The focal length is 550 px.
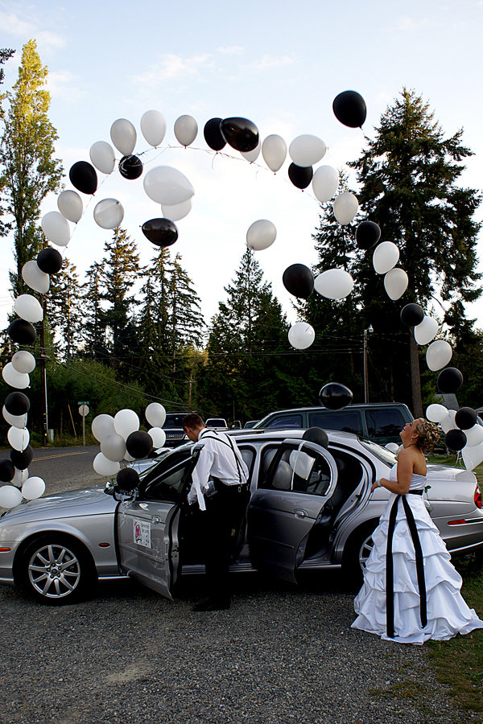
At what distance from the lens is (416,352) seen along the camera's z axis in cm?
2838

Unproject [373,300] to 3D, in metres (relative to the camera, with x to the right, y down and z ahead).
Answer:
(7.19, -3.36, 30.05)

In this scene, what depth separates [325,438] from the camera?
17.4 ft

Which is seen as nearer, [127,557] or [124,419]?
[127,557]

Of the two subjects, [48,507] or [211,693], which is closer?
[211,693]

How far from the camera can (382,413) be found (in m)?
10.7

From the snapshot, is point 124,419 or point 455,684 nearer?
point 455,684

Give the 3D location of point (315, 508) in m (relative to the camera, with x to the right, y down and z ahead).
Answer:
(0.65, 1.29, 4.87)

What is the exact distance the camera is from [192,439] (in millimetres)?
5367

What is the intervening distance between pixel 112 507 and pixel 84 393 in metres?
36.1

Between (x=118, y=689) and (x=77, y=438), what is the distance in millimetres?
36370

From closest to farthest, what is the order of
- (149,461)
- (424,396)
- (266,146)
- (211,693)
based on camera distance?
(211,693) → (266,146) → (149,461) → (424,396)

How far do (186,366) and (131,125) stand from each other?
50403mm

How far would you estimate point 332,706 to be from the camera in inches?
124

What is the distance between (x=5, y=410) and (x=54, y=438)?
30299 mm

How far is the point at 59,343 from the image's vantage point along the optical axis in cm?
6053

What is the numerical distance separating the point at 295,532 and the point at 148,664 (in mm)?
1649

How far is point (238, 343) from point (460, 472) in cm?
4393

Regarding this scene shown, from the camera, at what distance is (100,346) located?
204 feet

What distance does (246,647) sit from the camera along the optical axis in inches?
157

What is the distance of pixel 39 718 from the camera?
3.14 metres

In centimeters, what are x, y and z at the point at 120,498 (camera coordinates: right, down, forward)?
(-116, 130, 526)

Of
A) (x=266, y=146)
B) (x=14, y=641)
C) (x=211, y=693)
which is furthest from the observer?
(x=266, y=146)
